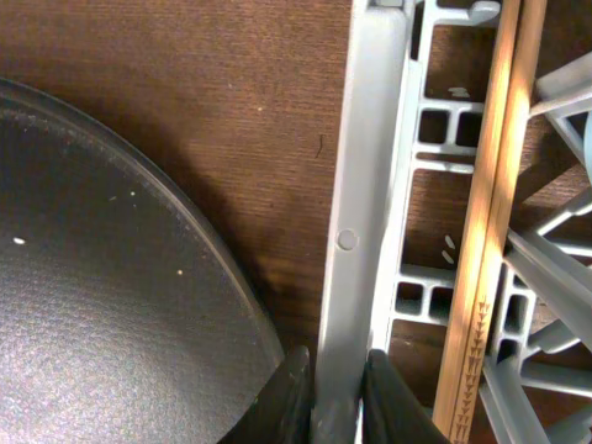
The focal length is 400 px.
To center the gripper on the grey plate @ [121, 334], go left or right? Left.
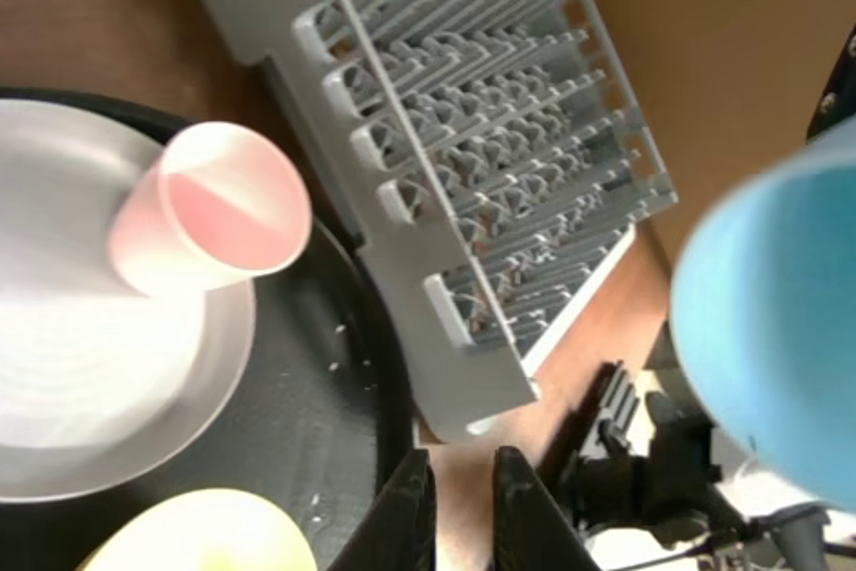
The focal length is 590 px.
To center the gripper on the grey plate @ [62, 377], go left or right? Left.
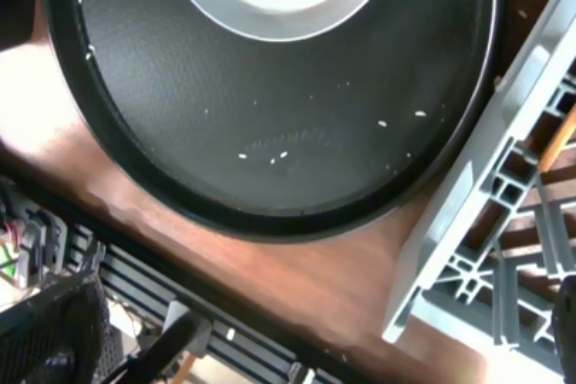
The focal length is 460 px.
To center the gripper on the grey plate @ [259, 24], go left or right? Left.
